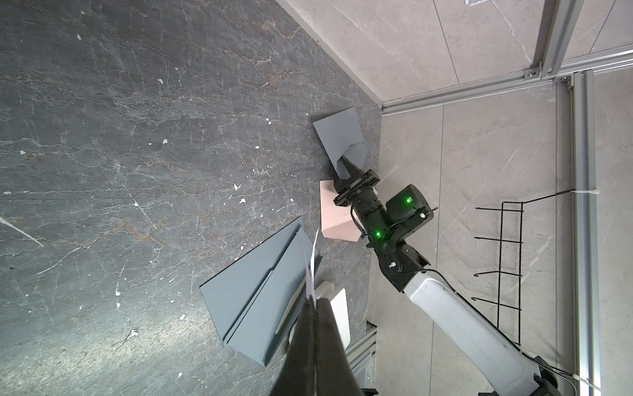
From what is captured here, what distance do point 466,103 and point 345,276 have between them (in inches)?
24.18

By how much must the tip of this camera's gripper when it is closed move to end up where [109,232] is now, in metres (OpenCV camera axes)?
(-0.226, -0.006, 0.146)

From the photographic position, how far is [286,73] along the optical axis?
1.418ft

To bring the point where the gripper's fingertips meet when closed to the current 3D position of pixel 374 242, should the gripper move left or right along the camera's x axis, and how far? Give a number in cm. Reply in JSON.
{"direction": "right", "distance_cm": 11.2}

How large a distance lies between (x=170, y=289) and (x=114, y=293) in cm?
5.6

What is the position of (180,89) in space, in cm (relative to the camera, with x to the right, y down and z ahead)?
(-17.9, -12.3, 29.3)

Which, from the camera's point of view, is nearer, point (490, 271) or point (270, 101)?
point (270, 101)

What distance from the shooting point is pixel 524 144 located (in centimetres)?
58.5

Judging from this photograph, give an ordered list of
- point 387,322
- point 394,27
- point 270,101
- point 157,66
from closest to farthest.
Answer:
point 157,66, point 270,101, point 394,27, point 387,322

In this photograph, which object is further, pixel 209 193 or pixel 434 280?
pixel 434 280

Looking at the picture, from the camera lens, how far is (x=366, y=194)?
456 mm

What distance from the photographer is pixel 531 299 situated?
541mm

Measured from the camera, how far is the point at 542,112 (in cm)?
57.0

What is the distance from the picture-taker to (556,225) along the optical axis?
0.53 m

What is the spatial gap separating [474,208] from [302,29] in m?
0.63

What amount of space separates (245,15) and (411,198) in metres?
0.40

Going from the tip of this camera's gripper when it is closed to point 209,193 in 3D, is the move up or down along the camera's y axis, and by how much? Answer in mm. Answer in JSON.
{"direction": "up", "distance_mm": 45}

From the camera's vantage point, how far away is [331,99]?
0.55 metres

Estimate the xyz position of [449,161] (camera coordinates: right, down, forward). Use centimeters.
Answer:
(42.2, -8.2, 69.5)

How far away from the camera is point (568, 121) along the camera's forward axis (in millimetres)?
536

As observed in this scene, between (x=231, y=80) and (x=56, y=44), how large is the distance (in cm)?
18.2

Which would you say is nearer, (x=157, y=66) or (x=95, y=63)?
(x=95, y=63)

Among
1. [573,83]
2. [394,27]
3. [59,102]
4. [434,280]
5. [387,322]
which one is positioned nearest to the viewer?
[59,102]

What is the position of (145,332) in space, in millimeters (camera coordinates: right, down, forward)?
(-206, 162, 267)

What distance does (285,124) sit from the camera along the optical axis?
1.417 ft

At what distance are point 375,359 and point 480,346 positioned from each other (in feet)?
1.86

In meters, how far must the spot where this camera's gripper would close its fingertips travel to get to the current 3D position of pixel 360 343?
0.73
